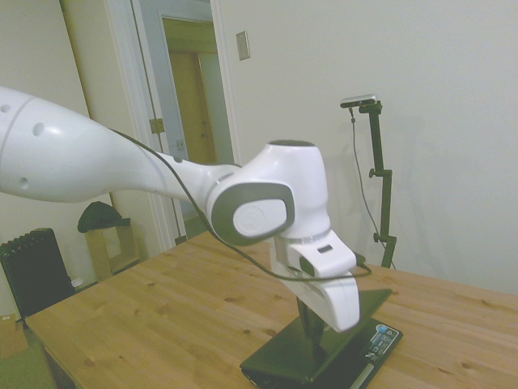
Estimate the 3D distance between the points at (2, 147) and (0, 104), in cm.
4.4
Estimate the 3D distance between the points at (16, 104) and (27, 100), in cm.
1.3
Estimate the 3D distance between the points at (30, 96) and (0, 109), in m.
0.037
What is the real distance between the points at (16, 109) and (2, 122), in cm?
1.9
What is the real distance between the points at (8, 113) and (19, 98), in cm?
2.4
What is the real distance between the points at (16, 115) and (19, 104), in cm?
1.5
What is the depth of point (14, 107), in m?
0.311
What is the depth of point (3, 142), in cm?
30.0
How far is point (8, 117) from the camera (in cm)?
30.4
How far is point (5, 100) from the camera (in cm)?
31.1
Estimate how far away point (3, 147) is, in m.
0.301
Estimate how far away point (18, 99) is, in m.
0.319
